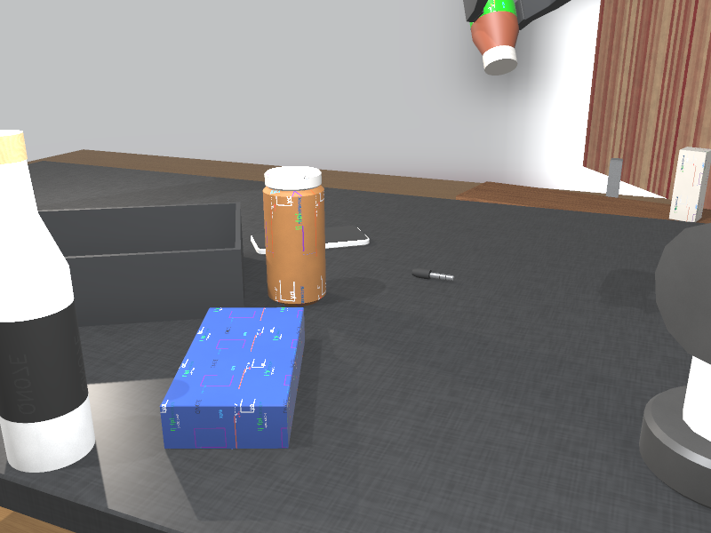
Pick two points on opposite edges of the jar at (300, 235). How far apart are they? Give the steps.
Physical size: about 6.4 cm
Endpoints: (265, 237), (324, 235)
Apparent size = sqrt((324 - 265)^2 + (237 - 235)^2) = 59 px
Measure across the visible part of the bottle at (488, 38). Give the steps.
Physical size: about 4.0 cm
Endpoints: (473, 41), (518, 33)
Apparent size = sqrt((518 - 473)^2 + (41 - 33)^2) = 46 px
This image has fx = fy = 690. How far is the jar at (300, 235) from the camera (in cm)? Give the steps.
Distance = focal length * physical size / apparent size = 690 * 6.4 / 59 = 74.8 cm
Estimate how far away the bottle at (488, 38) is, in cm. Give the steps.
Distance = focal length * physical size / apparent size = 690 * 4.0 / 46 = 60.0 cm
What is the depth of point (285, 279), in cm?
74.4
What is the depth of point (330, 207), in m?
1.165
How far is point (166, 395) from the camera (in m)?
0.508
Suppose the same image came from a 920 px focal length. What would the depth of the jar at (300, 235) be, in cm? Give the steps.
Distance = focal length * physical size / apparent size = 920 * 6.4 / 59 = 99.8 cm
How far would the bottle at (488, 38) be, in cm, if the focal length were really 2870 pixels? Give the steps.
Distance = focal length * physical size / apparent size = 2870 * 4.0 / 46 = 249.6 cm
